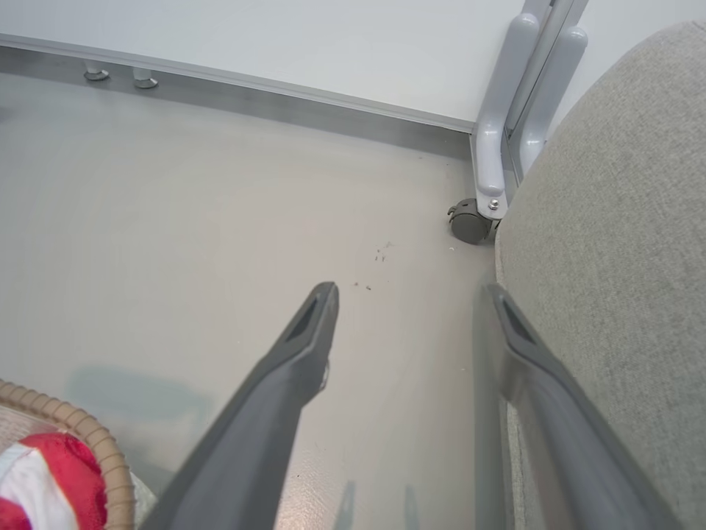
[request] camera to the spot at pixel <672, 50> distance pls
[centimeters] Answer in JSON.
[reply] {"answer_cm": 18.1}
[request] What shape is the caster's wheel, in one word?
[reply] Round
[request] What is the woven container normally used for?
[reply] It is used for holding or storing items.
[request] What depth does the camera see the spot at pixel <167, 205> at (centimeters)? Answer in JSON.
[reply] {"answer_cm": 49.0}
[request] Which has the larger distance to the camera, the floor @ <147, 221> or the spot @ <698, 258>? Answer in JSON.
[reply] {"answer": "floor"}
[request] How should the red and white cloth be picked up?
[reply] Pinch a fold and lift gently
